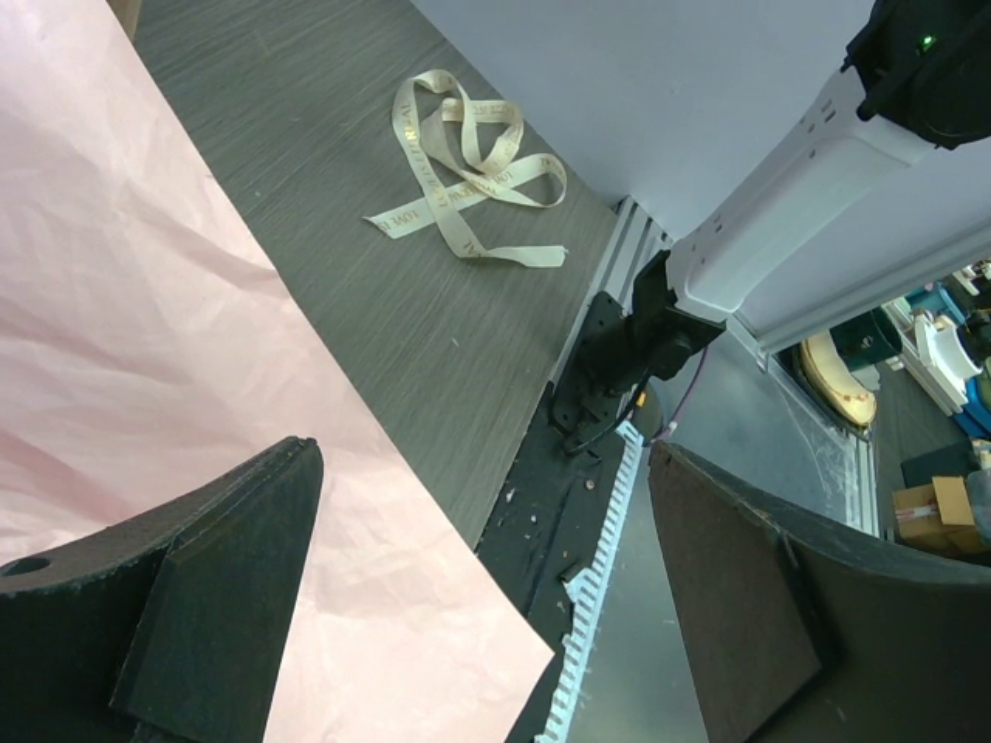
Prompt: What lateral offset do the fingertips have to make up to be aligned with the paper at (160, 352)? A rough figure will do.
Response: left: 6 inches

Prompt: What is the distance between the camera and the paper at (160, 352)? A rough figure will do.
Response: 11 inches

